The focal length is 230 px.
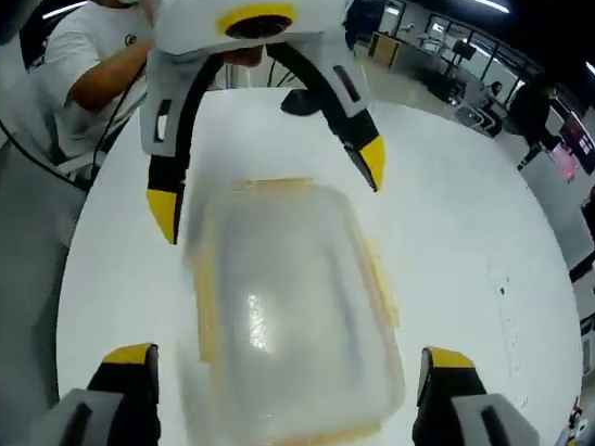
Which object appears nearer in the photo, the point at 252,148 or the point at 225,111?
the point at 252,148

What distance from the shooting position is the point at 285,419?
0.439 feet

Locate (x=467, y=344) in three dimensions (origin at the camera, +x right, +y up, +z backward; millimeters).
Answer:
(203, -137, -185)

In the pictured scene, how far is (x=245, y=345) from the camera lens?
167 millimetres

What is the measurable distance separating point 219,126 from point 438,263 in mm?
370

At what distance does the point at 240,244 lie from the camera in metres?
0.219

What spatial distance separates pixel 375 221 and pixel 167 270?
0.763ft

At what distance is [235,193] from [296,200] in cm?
7.1

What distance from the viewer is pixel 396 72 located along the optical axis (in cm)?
293.0

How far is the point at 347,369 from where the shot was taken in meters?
0.166

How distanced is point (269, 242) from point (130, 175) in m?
0.223

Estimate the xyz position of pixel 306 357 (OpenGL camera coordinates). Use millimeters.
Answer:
(9, -112, -168)

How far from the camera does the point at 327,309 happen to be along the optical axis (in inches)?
7.68

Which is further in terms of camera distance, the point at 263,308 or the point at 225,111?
the point at 225,111

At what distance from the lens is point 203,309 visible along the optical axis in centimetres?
17.8

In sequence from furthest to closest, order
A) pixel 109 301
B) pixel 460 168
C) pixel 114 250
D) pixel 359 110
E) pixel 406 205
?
pixel 460 168, pixel 406 205, pixel 114 250, pixel 109 301, pixel 359 110

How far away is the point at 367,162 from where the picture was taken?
14.7 centimetres
